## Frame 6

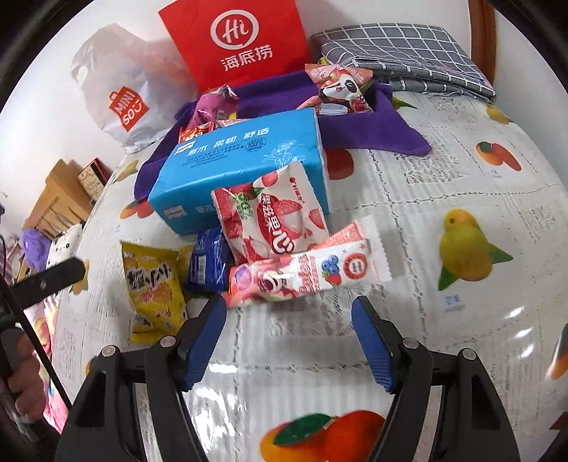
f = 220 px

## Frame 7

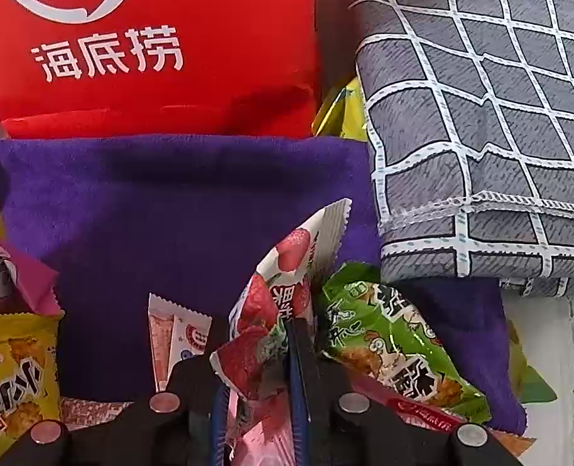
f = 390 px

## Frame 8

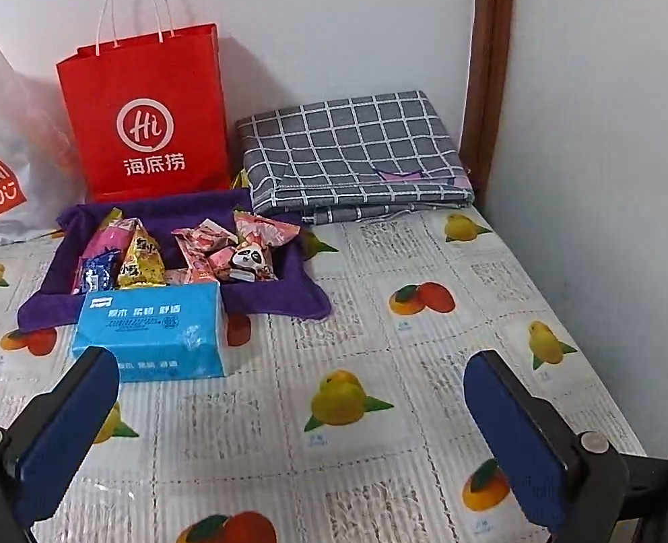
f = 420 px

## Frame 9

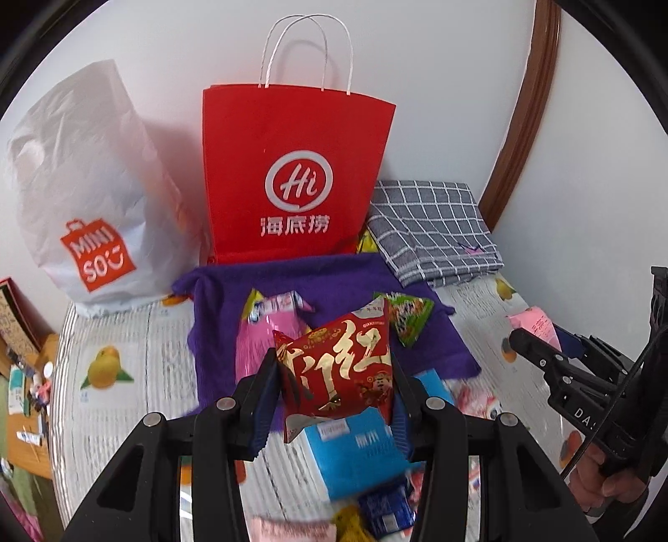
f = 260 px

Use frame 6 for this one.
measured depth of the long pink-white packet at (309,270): 12 cm
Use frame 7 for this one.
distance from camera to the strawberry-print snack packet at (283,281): 11 cm
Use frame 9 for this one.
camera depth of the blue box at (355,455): 18 cm
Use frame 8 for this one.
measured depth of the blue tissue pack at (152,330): 37 cm
